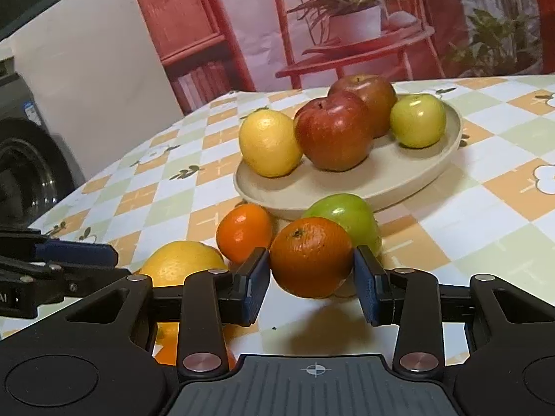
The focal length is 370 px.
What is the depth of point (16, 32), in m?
1.009
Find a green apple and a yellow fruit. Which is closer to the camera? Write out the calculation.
Green apple: pixel (346, 209), depth ≈ 18.6 cm
Yellow fruit: pixel (266, 137), depth ≈ 30.8 cm
Comparison: 18.6 < 30.8
Answer: green apple
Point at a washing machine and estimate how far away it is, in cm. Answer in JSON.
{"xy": [0, 169], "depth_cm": 98.0}
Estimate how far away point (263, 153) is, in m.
0.308
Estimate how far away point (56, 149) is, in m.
1.123
